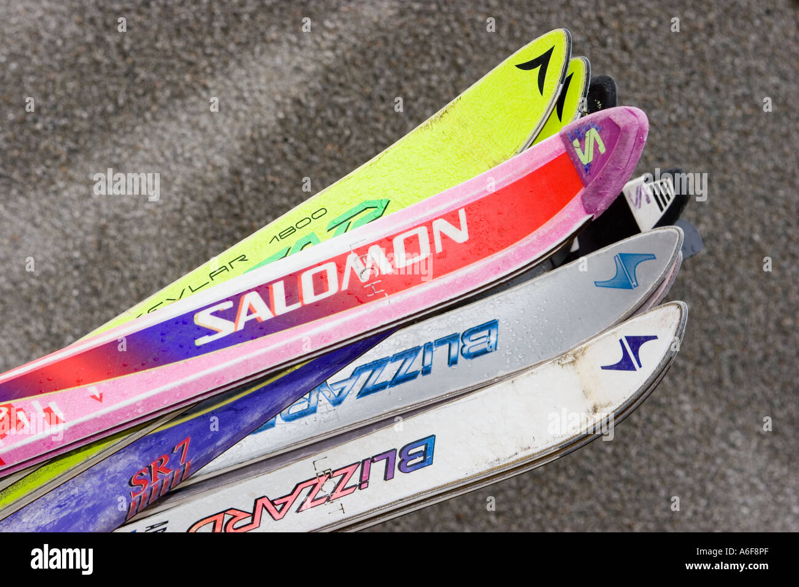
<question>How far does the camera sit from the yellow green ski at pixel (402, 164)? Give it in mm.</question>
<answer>651 millimetres.</answer>
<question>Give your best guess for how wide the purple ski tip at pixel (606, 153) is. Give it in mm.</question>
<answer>81 millimetres.</answer>
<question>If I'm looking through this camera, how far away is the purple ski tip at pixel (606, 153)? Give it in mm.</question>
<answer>533 millimetres.</answer>
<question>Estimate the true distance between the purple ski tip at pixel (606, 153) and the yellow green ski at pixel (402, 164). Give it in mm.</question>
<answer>189 millimetres.</answer>
